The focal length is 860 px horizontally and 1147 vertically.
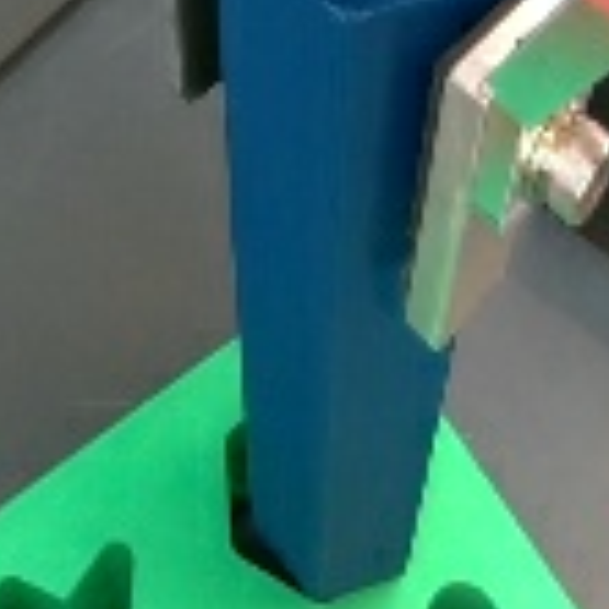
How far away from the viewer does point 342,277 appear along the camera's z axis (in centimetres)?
14.9

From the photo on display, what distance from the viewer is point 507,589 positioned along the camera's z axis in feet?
0.78

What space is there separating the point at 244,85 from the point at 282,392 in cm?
6.0

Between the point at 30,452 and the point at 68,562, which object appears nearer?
the point at 68,562

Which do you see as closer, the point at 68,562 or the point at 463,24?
the point at 463,24

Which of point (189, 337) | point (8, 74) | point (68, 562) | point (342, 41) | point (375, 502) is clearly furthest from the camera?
point (8, 74)

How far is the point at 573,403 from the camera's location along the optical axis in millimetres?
327

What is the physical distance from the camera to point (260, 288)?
173 millimetres

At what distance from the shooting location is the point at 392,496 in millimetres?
211

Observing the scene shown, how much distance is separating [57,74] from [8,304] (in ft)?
0.31

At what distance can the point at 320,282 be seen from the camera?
15.1 centimetres

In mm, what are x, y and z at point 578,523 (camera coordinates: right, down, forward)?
(96, 58, 304)

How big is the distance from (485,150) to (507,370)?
0.22 m

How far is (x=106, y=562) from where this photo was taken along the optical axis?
0.24m

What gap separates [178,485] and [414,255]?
0.12m

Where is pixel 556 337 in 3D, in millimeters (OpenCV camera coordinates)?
(98, 10, 339)

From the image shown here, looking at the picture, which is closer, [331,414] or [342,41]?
[342,41]

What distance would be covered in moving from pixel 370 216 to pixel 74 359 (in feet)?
0.66

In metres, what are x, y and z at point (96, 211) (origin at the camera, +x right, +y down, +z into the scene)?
(-0.085, -0.028, 0.347)

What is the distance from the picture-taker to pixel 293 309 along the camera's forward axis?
165 millimetres

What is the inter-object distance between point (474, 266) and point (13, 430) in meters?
0.21

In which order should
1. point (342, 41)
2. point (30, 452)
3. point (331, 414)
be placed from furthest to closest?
point (30, 452) → point (331, 414) → point (342, 41)

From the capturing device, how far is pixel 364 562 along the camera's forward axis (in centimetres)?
22.4
